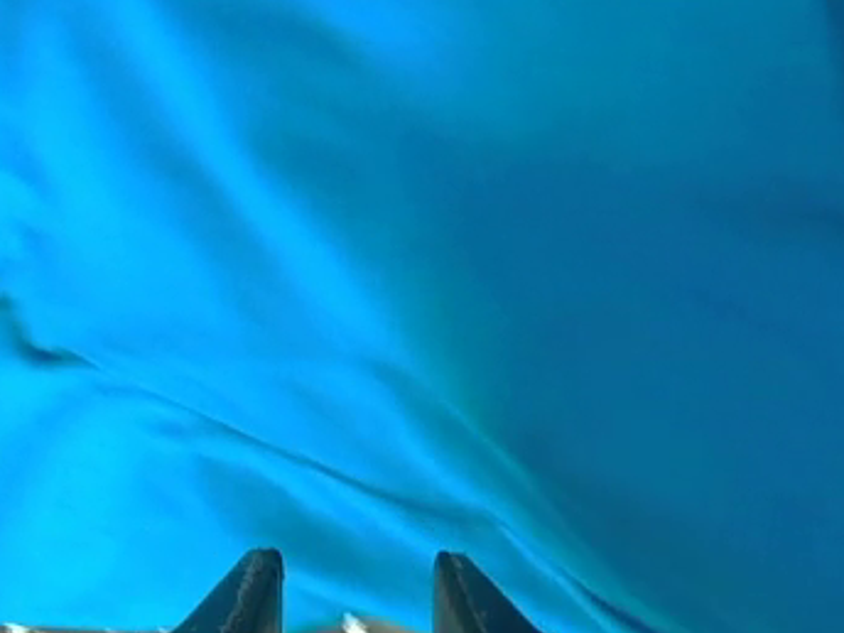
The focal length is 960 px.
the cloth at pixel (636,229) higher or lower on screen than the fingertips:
Higher.
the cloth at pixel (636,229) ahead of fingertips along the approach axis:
3.6 centimeters.
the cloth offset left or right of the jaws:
Right by 4.2 centimeters.
